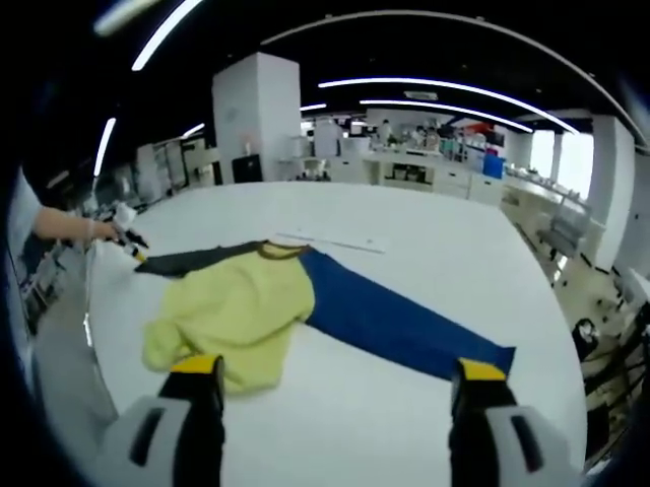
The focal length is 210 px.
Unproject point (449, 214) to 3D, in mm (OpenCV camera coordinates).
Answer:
(404, -163, 664)

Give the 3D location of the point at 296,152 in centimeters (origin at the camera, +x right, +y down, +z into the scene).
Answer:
(-50.4, -139.7, 246.6)

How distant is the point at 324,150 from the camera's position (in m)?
2.33

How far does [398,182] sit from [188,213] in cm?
409.2

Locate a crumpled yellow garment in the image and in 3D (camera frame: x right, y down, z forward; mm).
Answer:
(239, 309), at (-159, 82, 322)

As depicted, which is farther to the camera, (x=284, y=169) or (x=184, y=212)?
(x=284, y=169)

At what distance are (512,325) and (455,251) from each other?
244 millimetres

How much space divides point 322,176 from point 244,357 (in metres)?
3.00

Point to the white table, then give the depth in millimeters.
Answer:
(427, 264), 422 millimeters

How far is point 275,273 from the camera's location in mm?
415

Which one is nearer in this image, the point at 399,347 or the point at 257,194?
the point at 399,347

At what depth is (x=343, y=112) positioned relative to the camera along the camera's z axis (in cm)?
548.3

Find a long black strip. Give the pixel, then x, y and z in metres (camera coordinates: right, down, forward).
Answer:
(193, 260), at (-0.377, -0.001, 0.477)

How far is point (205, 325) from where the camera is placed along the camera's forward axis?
9.76 inches

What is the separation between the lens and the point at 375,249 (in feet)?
1.58

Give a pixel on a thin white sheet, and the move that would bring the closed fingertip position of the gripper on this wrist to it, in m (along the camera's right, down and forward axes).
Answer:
[335, 241], offset (-0.010, -0.101, 0.390)

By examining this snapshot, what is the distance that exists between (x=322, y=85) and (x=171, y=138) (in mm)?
4339

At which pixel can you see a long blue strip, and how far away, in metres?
[396, 320], 0.303 metres

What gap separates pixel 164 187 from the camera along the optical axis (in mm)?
4158

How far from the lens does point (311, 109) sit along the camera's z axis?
217.38 inches

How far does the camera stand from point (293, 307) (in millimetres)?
322

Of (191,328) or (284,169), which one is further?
(284,169)
